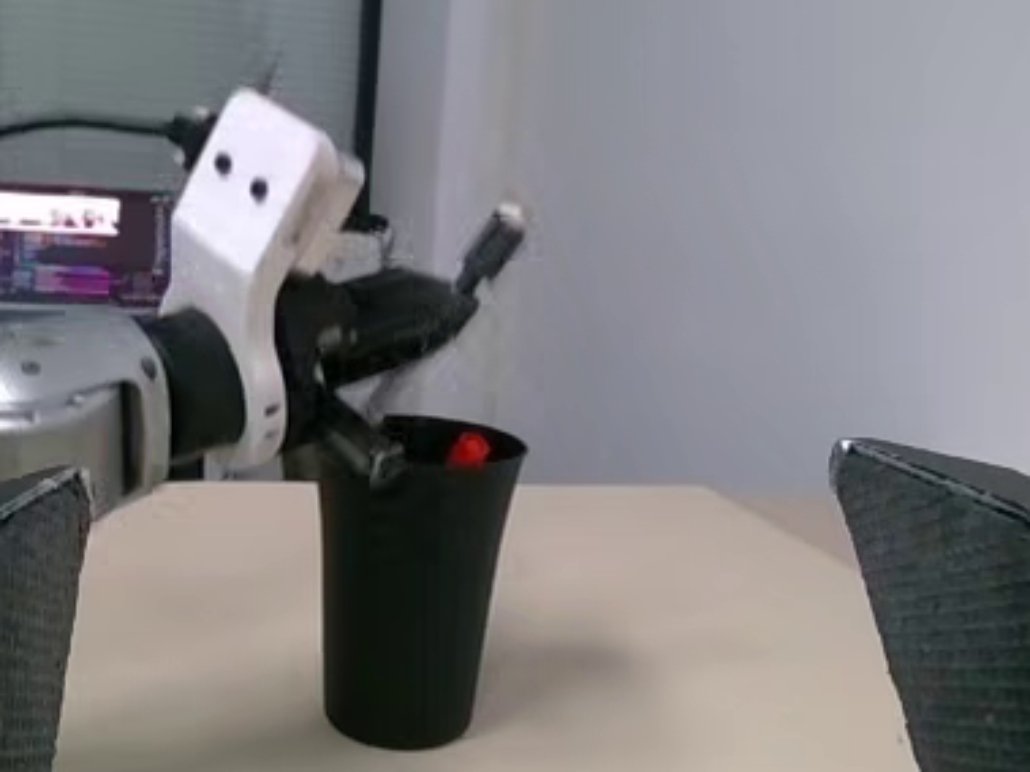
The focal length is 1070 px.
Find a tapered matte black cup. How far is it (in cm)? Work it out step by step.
Location: (389, 678)
Edge pixels: (324, 564), (489, 598)
Span in the image = sqrt((489 - 324)^2 + (598 - 564)^2) = 168 px
Actual span: about 6.4 cm
Distance from the camera = focal length * actual span / span in the image = 1070 * 6.4 / 168 = 40.8 cm
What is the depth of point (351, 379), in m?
0.367
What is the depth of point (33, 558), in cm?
8.5
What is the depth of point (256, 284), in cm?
31.2
